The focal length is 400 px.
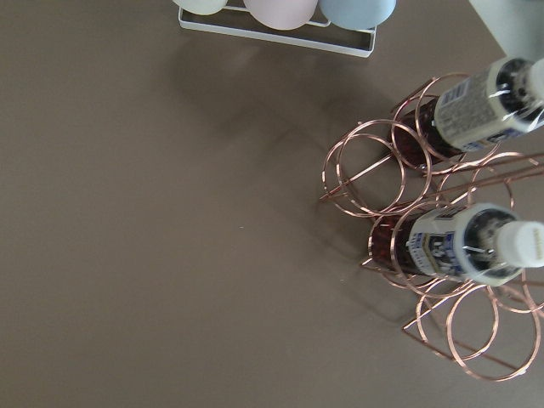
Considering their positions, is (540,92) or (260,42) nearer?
(540,92)

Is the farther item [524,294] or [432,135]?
[524,294]

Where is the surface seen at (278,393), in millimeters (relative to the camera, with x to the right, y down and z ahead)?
(7, 218, 458)

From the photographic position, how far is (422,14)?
503 mm

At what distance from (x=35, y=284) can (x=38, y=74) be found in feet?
0.775

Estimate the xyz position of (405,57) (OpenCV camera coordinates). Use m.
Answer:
(0.168, -0.188, 0.497)

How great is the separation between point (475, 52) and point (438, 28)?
0.190ft

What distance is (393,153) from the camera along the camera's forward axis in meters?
0.480

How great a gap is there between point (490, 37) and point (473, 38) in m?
0.025

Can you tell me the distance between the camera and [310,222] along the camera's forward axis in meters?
0.473

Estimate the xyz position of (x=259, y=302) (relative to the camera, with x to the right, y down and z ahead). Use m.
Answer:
(-0.015, 0.112, 0.461)

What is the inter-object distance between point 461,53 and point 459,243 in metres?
0.309

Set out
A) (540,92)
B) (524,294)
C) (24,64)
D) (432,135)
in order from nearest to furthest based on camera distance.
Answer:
(540,92) → (432,135) → (24,64) → (524,294)

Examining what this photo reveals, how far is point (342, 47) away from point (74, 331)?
17.74 inches

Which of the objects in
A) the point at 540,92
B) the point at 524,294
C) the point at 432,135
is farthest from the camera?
the point at 524,294

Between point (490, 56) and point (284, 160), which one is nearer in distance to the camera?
point (284, 160)

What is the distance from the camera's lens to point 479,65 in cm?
50.9

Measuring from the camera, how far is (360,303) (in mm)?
474

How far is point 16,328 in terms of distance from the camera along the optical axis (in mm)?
430

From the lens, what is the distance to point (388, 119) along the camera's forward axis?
48.8 cm

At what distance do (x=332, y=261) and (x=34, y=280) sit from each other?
1.107ft

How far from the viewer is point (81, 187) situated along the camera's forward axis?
44.6cm

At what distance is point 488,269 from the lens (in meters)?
0.309
